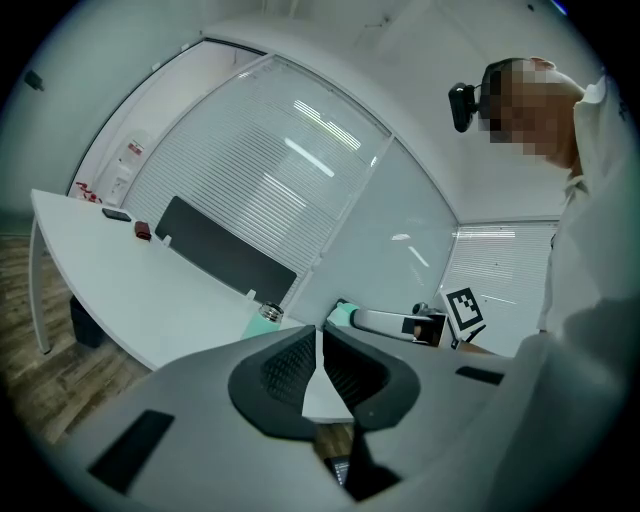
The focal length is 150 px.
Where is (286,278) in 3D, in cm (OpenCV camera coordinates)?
(-18.8, 14.1, 82.9)

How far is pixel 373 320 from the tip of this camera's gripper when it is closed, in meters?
0.083

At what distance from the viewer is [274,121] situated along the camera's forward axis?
30.06 inches

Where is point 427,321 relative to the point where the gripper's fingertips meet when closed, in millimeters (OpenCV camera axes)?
(130, 34, 51)

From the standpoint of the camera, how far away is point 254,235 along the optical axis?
0.790 metres

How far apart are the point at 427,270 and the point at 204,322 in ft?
5.352

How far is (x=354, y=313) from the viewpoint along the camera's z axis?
0.595ft

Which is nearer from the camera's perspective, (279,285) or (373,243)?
(279,285)

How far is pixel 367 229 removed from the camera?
1011mm

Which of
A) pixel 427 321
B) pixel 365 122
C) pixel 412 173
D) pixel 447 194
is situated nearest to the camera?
pixel 427 321

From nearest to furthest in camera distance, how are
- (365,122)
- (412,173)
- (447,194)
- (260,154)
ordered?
1. (260,154)
2. (365,122)
3. (412,173)
4. (447,194)

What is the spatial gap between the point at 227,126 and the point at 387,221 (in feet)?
4.137

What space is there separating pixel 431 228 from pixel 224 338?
1675 mm

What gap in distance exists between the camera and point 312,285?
917 mm

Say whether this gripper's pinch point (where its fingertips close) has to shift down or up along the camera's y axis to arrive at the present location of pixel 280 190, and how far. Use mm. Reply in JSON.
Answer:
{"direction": "up", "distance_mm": 416}

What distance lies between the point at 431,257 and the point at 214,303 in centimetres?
167.3

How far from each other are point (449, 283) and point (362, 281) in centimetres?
107.8

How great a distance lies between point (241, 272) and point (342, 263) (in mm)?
607

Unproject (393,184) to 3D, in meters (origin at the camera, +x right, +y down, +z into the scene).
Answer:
(0.582, -0.547, 1.066)

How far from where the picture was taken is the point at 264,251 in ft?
2.667

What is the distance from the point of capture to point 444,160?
122.6 cm

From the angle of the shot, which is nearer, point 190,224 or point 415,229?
point 190,224

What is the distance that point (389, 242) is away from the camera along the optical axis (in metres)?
1.077

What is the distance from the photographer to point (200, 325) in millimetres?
366

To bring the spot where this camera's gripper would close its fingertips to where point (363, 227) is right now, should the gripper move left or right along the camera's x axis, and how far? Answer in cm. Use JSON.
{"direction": "right", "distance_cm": 28.9}

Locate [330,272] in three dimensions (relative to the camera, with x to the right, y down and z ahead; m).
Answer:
(0.067, 0.121, 0.947)
